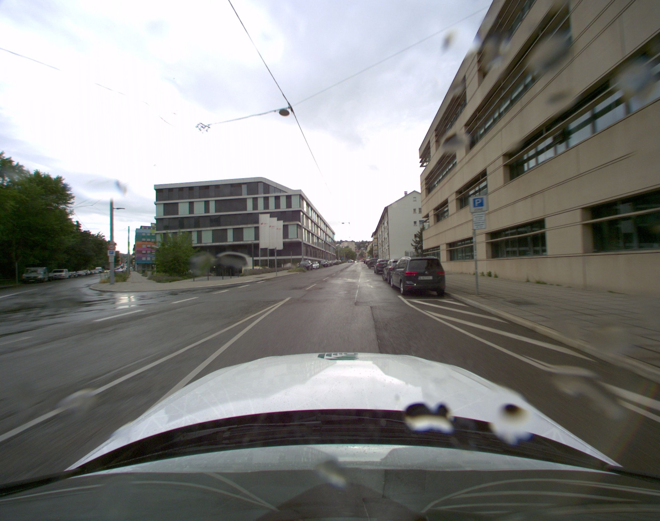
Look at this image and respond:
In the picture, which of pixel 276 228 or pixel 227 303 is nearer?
pixel 227 303

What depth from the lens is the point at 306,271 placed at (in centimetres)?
3618

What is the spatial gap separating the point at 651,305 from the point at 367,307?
7.18 meters

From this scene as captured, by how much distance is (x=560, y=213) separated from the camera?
1045cm

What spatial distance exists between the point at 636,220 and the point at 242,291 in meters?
16.5

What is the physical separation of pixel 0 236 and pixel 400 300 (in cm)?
4279

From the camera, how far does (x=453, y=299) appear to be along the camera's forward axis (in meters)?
9.19

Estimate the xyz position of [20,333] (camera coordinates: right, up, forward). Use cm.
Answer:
(-780, -183, 613)

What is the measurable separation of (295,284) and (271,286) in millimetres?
1875

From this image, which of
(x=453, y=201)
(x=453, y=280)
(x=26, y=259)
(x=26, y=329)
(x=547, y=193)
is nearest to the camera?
(x=26, y=329)

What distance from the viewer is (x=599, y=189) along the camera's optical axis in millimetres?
8679

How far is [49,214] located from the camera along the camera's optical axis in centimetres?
4135

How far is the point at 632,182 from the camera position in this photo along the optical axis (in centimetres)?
757

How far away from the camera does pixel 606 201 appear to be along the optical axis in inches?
337

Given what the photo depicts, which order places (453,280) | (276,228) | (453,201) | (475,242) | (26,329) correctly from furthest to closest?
(276,228)
(453,201)
(475,242)
(453,280)
(26,329)

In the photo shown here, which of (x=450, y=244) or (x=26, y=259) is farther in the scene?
(x=26, y=259)

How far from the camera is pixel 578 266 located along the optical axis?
9.60 m

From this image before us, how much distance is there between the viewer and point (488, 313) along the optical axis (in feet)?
22.1

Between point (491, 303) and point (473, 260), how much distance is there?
41.5ft

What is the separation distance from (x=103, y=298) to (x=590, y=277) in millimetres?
37173

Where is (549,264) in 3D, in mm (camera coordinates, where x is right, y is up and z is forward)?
(9639, -247, 11096)

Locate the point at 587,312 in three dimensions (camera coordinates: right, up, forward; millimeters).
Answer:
(5967, -1244, 5833)
